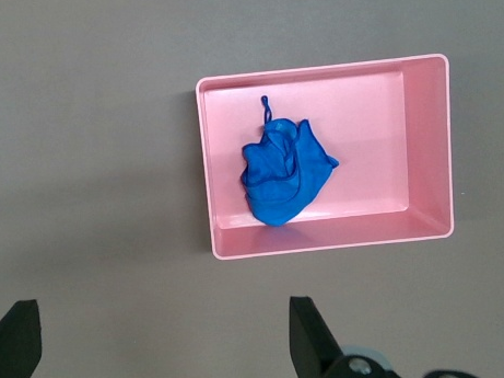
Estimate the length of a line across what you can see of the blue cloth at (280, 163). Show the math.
Actual span ~ 15.7 cm
Edges: (253, 212), (306, 120)
Span in the image = sqrt((306 - 253)**2 + (212 - 120)**2) = 106 px
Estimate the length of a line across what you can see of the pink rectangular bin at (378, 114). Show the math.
Actual span ~ 33.5 cm
Edges: (205, 169), (449, 144)
Span in the image = sqrt((449 - 205)**2 + (169 - 144)**2) = 245 px
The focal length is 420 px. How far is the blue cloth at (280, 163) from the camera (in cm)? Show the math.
Depth = focal length * actual span / span in the image = 420 * 15.7 / 106 = 62.2 cm
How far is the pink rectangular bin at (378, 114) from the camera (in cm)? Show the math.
Depth = focal length * actual span / span in the image = 420 * 33.5 / 245 = 57.4 cm
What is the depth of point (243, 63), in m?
0.63
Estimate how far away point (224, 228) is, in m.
0.66
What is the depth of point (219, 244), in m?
0.59
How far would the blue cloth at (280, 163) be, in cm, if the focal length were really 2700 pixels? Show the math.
Depth = focal length * actual span / span in the image = 2700 * 15.7 / 106 = 399.9 cm
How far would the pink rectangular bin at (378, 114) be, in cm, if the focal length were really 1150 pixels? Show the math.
Depth = focal length * actual span / span in the image = 1150 * 33.5 / 245 = 157.2 cm
